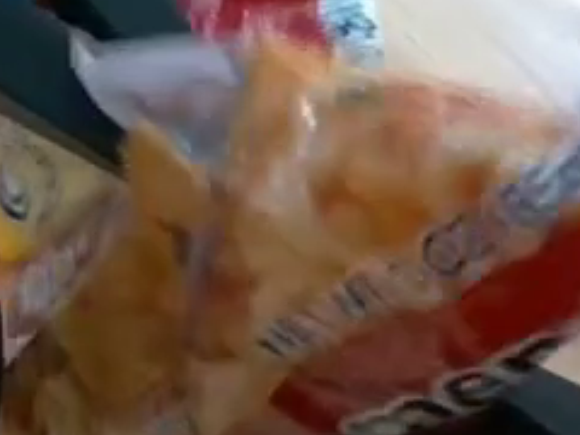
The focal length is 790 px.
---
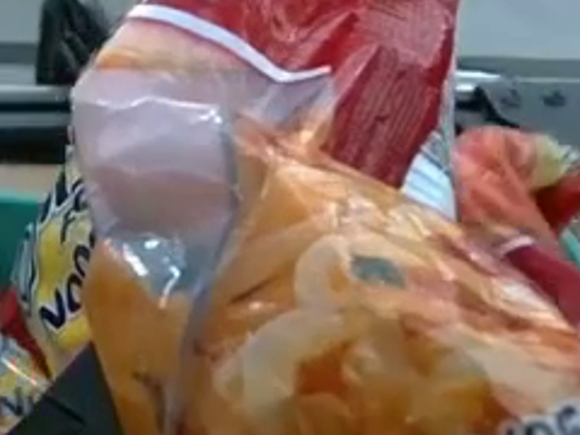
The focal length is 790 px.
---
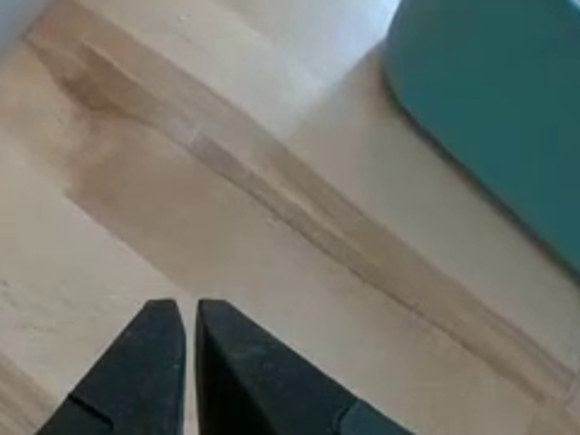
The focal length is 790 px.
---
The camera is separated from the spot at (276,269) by 8.9 in.
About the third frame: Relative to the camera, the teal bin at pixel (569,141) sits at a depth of 8.5 in.
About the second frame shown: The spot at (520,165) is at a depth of 7.0 in.
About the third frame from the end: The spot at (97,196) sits 3.4 in from the camera.
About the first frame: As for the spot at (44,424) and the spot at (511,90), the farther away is the spot at (511,90).
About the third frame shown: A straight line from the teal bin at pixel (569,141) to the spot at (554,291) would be 2.2 in long.
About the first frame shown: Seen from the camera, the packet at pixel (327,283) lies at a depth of 2.7 in.
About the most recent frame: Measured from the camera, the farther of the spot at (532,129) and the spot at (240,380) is the spot at (532,129).
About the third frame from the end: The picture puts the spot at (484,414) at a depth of 3.3 in.
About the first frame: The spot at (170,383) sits 3.2 in from the camera.
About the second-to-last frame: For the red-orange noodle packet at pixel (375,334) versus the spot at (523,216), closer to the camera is the red-orange noodle packet at pixel (375,334).
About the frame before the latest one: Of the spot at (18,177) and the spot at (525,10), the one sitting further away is the spot at (525,10).
